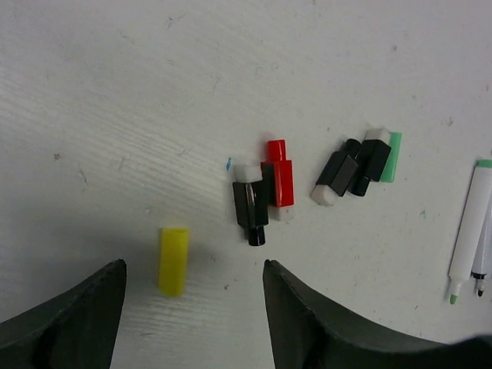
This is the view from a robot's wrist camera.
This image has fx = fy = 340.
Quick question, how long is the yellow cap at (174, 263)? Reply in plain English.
The object referred to as the yellow cap at (174, 263) is roughly 3.2cm long.

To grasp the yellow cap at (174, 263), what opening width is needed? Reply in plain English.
Width-wise, the yellow cap at (174, 263) comes in at 1.3cm.

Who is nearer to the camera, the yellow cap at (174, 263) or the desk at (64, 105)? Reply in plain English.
Of the yellow cap at (174, 263) and the desk at (64, 105), nearest the camera position is the desk.

